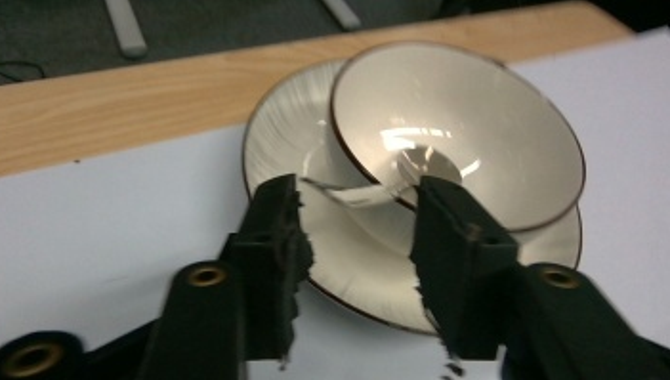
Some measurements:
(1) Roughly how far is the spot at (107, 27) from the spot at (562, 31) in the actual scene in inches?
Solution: It comes to 50.9 inches.
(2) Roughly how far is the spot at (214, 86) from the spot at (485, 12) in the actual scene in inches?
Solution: It comes to 51.7 inches.
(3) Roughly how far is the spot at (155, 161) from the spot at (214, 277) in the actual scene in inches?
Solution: It comes to 6.9 inches.
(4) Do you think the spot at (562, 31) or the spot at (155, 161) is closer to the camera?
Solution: The closer one is the spot at (155, 161).
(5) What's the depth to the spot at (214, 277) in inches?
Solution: Around 2.8 inches.
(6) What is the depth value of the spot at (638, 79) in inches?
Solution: 15.7 inches, roughly.
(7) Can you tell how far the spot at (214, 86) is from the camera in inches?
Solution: About 11.9 inches.
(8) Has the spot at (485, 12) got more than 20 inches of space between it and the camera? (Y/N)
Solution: Y.
